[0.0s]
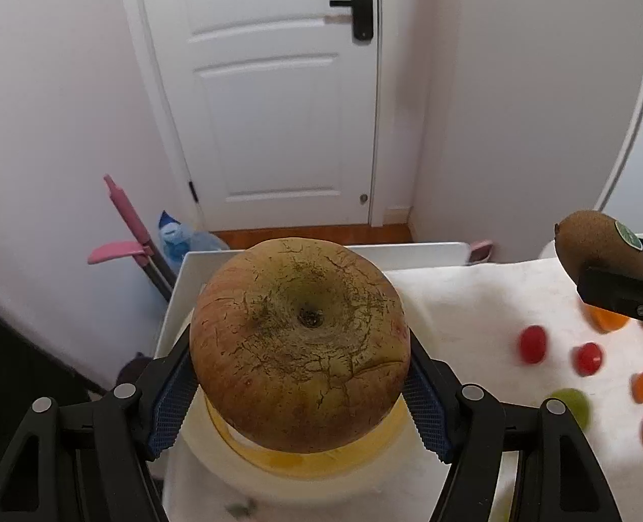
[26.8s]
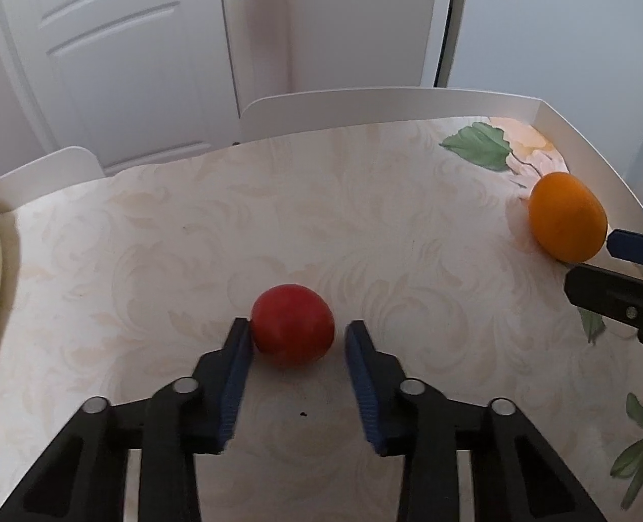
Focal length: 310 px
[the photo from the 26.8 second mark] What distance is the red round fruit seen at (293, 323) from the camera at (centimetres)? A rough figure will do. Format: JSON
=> {"result_cm": 11}
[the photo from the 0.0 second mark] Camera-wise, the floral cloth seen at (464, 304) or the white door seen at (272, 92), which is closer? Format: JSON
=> {"result": "floral cloth"}
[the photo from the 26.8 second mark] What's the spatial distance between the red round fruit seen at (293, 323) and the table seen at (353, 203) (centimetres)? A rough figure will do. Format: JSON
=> {"result_cm": 9}
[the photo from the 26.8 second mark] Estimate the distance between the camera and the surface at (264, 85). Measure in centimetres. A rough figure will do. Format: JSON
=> {"result_cm": 95}
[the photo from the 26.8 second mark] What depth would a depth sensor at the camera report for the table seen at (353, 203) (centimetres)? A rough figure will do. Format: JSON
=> {"result_cm": 17}
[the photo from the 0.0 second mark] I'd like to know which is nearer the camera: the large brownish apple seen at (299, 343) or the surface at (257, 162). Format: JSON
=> {"result": "large brownish apple seen at (299, 343)"}
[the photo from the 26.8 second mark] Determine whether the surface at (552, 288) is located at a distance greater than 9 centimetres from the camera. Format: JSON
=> {"result": true}
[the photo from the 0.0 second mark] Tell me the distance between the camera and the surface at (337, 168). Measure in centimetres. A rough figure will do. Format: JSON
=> {"result_cm": 117}
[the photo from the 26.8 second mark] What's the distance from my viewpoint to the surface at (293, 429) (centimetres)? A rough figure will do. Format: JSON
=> {"result_cm": 11}
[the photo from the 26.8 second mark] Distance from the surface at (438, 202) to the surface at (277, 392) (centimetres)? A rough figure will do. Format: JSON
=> {"result_cm": 14}
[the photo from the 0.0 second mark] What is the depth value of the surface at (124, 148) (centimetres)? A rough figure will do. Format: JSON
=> {"result_cm": 78}
